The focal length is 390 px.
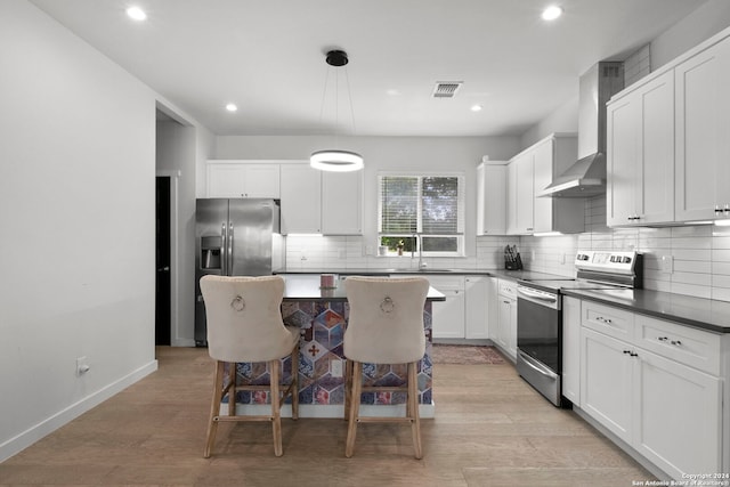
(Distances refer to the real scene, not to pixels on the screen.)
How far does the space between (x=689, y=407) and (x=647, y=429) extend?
365 millimetres

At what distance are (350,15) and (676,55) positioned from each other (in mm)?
2257

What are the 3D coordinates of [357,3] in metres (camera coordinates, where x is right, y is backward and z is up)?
(-0.05, -2.47, 1.53)

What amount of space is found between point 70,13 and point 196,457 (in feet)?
9.82

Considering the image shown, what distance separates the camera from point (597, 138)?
322 cm

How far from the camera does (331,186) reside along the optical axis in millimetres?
5152

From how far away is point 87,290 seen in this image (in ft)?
9.66

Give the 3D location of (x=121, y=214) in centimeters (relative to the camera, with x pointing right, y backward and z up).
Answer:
(-210, -334, 25)

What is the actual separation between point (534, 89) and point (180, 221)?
4.27 m

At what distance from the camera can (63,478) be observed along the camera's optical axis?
6.91 feet

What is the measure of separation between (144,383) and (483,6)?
4062 mm

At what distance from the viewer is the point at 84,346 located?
2941 mm

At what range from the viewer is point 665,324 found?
77.5 inches

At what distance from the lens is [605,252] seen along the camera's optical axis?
3379 millimetres

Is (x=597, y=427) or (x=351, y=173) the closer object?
(x=597, y=427)

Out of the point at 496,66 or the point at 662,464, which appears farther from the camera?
the point at 496,66

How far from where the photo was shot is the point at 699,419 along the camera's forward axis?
1766mm

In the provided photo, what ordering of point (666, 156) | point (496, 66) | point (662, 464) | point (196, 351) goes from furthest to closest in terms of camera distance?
point (196, 351), point (496, 66), point (666, 156), point (662, 464)

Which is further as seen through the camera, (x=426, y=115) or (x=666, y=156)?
(x=426, y=115)

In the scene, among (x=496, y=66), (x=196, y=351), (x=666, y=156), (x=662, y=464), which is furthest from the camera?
(x=196, y=351)

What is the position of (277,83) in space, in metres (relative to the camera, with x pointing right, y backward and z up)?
(-0.83, -3.71, 1.53)

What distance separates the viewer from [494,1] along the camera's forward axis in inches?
96.3

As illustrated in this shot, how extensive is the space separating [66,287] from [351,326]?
6.84 ft
